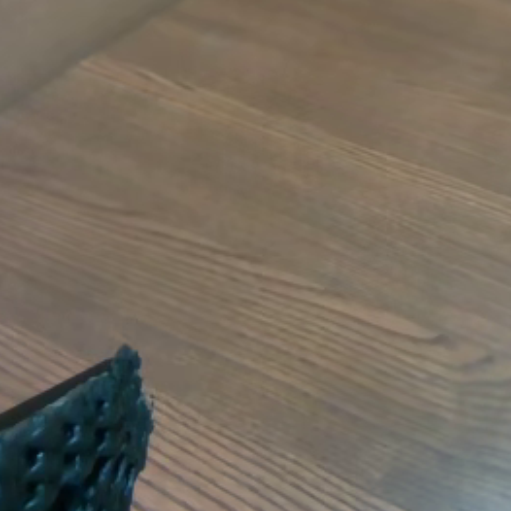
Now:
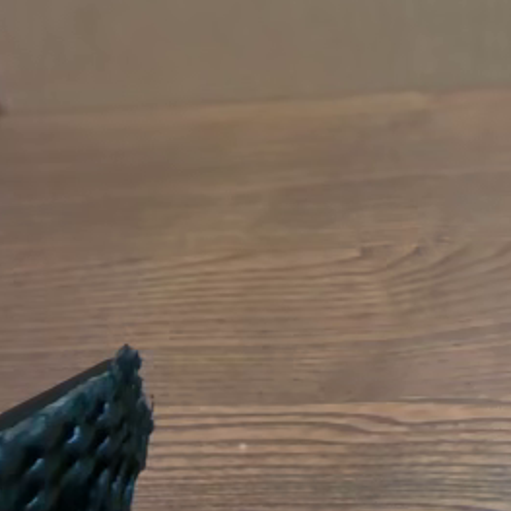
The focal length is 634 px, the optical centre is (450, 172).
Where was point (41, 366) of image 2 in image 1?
[367, 126]
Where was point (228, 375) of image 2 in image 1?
[465, 167]
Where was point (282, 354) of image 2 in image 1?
[495, 167]
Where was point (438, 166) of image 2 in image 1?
out of view
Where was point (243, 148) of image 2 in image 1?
[480, 30]
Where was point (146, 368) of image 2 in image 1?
[422, 148]
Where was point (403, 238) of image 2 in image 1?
out of view
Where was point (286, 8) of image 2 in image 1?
out of view
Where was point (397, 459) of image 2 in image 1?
out of view
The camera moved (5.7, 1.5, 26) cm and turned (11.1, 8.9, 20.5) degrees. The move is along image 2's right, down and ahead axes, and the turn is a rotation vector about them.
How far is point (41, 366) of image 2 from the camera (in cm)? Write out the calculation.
Match in image 1: (367, 126)
Lens distortion: too large to triangulate
Estimated depth: about 34.1 cm
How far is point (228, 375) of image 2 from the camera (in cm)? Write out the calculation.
Match in image 1: (465, 167)
Lens distortion: small
Corrected for the turn = (465, 167) rotated by (-11.1, -8.9, -20.5) degrees = (387, 302)
Parallax in x = 387 - 228 = 159 px
Pixels from centre = 387 - 450 = -63 px
Depth = (focal length * move right - pixels from centre * move ahead) / parallax = (634 * 5.7 - (-63) * 26) / 159 = (3613.8 - (-1638)) / 159 = 5251.8 / 159 = 33.0 cm
